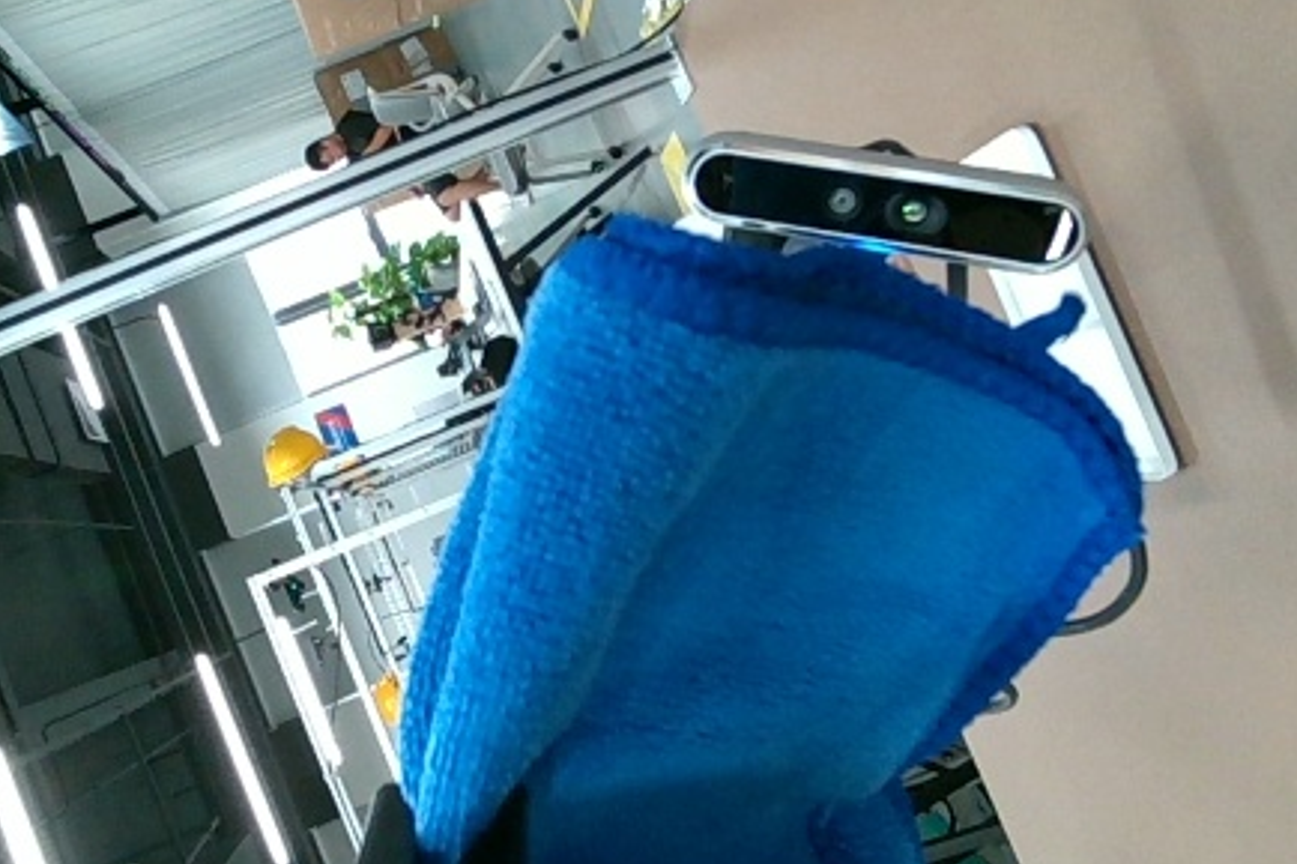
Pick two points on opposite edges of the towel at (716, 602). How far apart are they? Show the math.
Real span ~ 8.2 cm
Edge pixels: (448, 538), (1015, 674)
Span in pixels = sqrt((1015 - 448)**2 + (674 - 538)**2) = 583 px
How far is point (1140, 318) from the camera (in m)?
0.707
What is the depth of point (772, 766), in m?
0.160
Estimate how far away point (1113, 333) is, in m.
0.731
